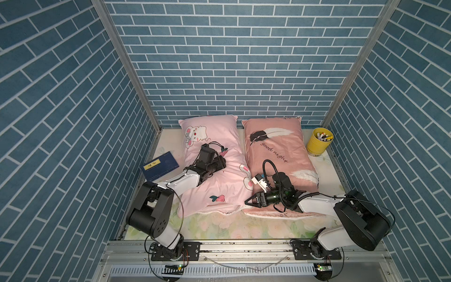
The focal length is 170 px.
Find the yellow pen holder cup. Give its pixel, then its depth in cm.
(320, 139), 99.4 cm
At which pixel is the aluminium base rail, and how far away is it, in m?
(291, 259), 0.745 m
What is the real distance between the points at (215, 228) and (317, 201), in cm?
48.7
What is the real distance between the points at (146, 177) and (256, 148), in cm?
65.2
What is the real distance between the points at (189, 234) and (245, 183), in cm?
34.7
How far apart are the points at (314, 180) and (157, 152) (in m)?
0.93
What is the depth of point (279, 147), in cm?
103.3
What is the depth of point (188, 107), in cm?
113.5
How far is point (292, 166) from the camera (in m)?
0.93
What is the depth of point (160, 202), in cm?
45.9
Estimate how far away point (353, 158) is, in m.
0.97
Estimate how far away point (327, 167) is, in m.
1.04
